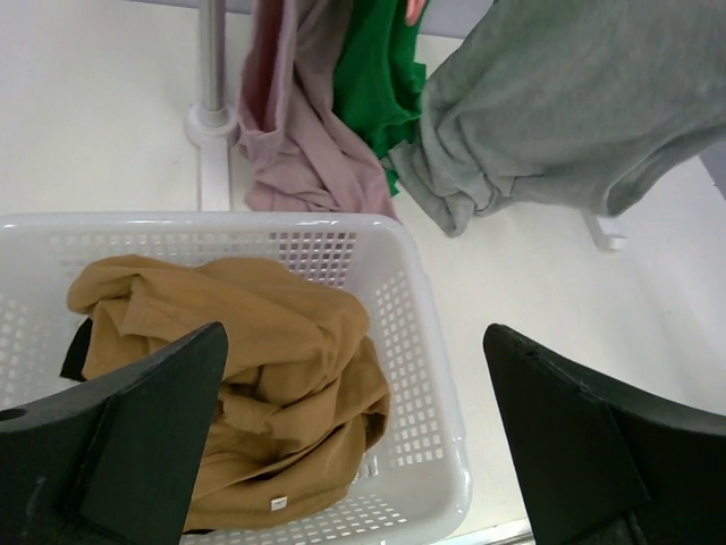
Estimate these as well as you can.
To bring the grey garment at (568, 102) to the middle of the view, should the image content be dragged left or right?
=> left
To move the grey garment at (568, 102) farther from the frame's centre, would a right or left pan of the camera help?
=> left
